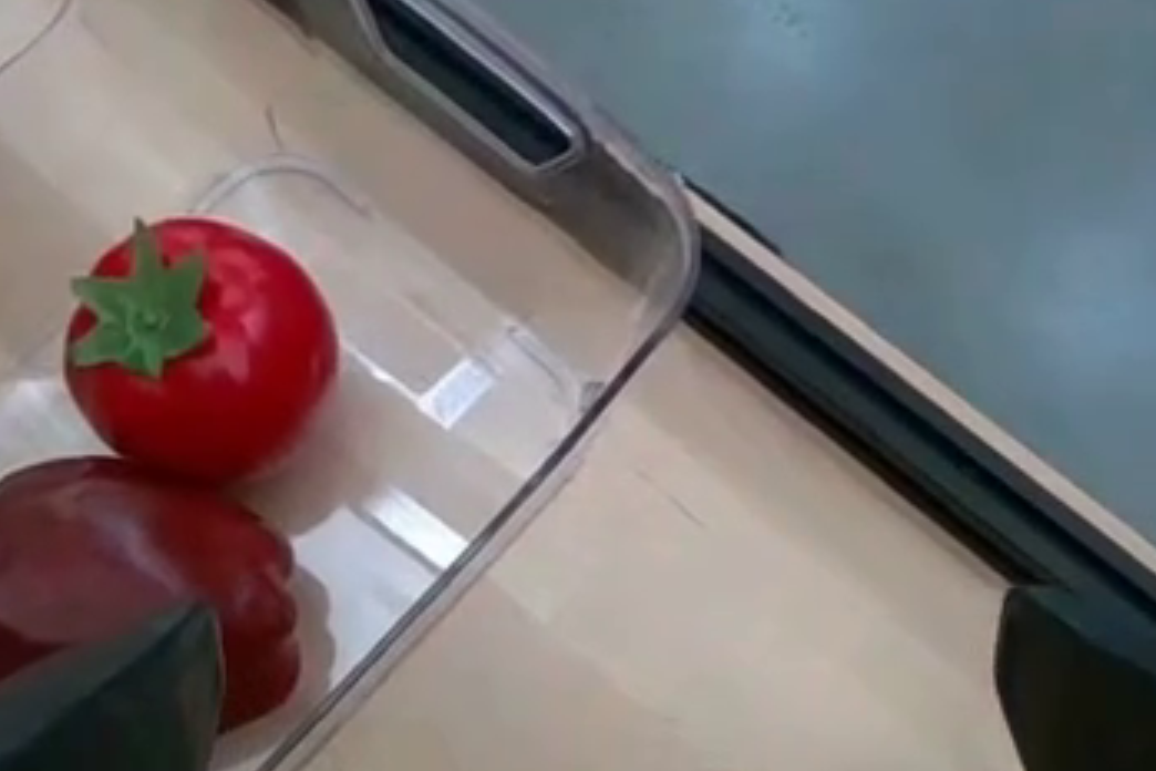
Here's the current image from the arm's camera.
### Cropping away the half of the image without the red tomato-like fruit at pixel (204, 340), which half would be kept, right or left?
(a) right
(b) left
(b) left

### If I poke the red tomato-like fruit at pixel (204, 340) on its left side, will it slide toward the centre of the photo?
(a) yes
(b) no
(a) yes

